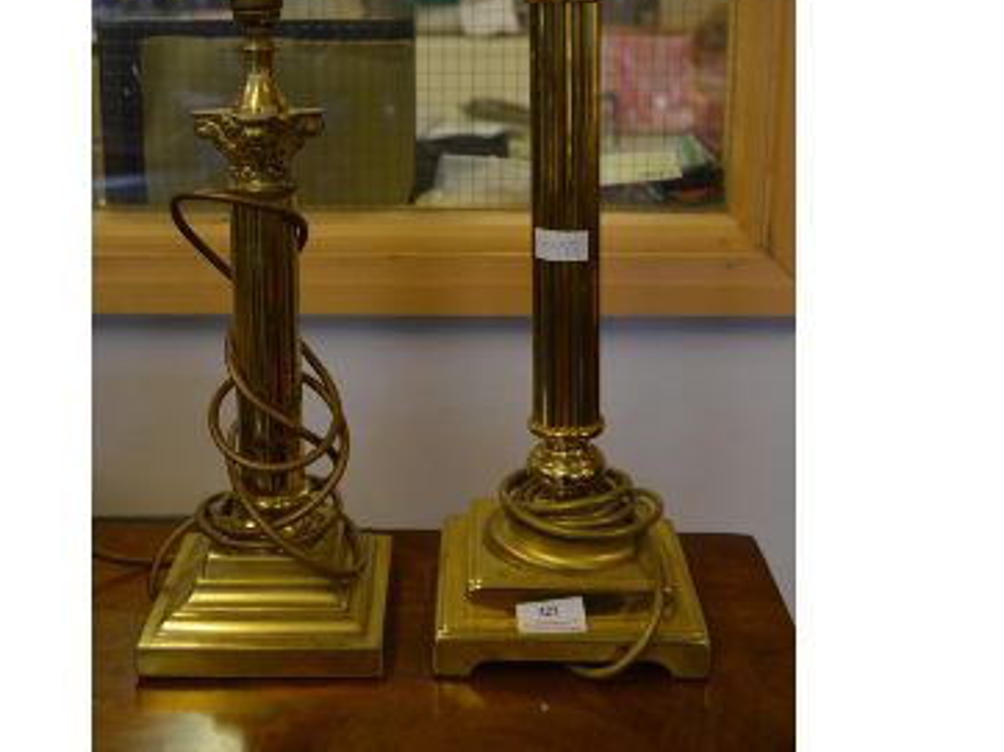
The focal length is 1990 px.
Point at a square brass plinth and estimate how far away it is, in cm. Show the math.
Position in the image: (600, 592)
Edges: (436, 595), (703, 620)
Size in pixels = sqrt((703 - 436)**2 + (620 - 595)**2) = 268 px
True size ~ 14.5 cm
Distance = focal length * true size / size in pixels = 1990 * 14.5 / 268 = 107.7 cm
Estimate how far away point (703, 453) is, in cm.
132.0
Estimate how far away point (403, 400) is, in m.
1.314
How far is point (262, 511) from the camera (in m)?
1.094
